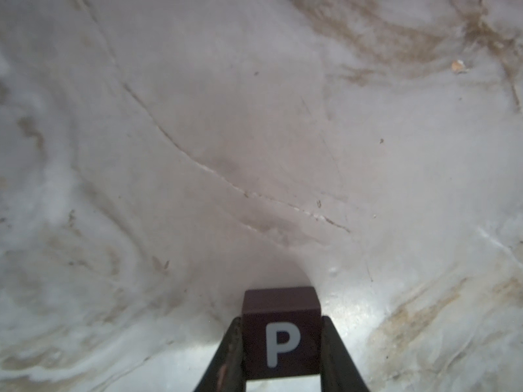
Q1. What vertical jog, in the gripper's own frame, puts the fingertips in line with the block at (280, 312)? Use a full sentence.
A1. The up/down move of the end effector in its own frame that lines it up with the block is 2 cm up.

